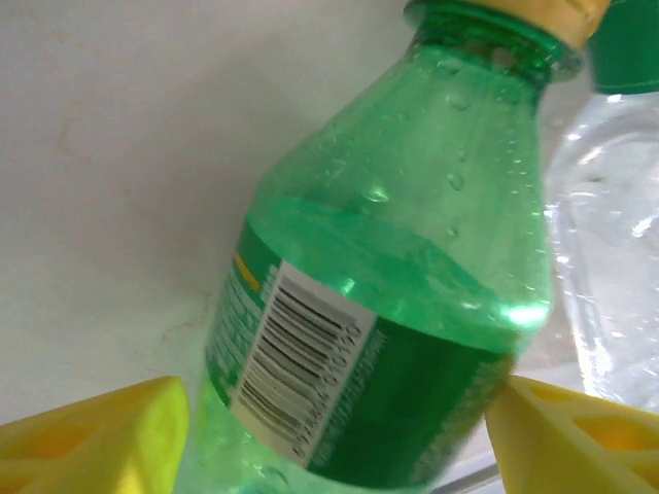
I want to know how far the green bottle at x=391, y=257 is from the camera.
0.065 meters
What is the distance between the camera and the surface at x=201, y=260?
0.113 meters
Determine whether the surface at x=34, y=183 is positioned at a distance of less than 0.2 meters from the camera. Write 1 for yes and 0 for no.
1
